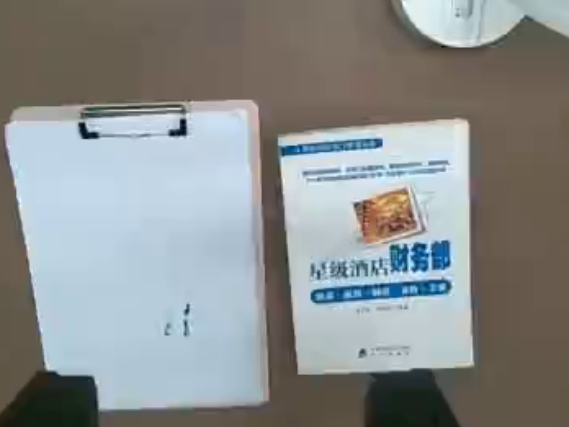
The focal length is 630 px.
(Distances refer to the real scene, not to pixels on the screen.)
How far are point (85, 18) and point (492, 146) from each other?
381mm

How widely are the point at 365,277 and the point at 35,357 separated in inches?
13.30

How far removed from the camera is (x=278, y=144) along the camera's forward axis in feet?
1.837

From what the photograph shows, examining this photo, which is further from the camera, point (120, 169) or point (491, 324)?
point (491, 324)

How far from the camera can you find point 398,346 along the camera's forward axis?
2.050 ft

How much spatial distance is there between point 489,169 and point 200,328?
314 mm

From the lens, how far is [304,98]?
56.2 cm

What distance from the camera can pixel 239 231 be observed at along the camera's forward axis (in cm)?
59.1

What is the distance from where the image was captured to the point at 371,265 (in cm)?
59.8

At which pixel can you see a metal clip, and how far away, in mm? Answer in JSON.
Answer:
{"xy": [134, 112], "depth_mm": 559}

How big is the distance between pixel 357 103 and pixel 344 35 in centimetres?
6.2

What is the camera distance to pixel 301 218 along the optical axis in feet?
1.913

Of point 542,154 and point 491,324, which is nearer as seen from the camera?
point 542,154

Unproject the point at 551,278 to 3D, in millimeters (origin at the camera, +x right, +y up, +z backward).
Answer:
(260, -63, -620)

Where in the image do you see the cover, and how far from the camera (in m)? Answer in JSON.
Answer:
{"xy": [378, 246], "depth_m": 0.592}

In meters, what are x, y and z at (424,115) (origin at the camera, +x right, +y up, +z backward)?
(0.126, 0.089, -0.569)

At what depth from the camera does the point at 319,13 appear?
54.0cm

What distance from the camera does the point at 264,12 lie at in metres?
0.539

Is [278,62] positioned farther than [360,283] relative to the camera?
No
